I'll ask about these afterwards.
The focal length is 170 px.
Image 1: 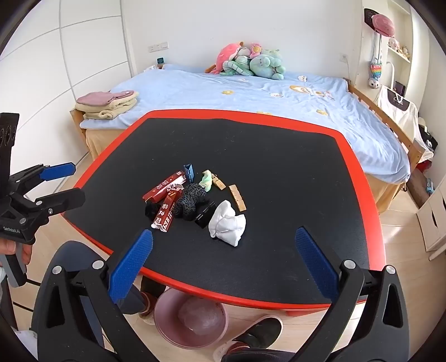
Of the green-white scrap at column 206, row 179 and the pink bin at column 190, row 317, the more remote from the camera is the pink bin.
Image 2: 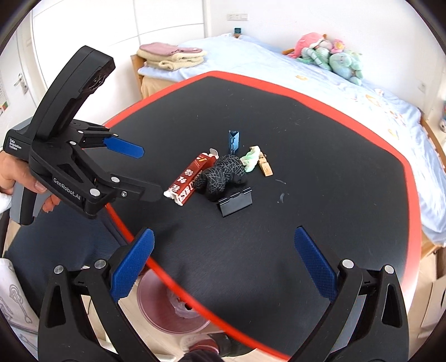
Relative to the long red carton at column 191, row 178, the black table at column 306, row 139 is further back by 6.8 centimeters.
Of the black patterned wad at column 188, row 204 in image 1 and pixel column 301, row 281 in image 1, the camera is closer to pixel column 301, row 281 in image 1.
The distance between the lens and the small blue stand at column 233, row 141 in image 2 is 24.3 centimeters.
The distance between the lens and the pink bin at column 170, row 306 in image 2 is 45.1 centimeters.
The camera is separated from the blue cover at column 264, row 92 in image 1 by 89.9 centimeters.
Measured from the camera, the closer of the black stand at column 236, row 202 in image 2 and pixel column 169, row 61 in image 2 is the black stand at column 236, row 202 in image 2.
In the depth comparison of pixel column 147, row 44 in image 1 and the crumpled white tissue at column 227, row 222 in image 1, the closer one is the crumpled white tissue at column 227, row 222 in image 1.
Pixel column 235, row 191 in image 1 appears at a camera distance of 30.8 centimeters.
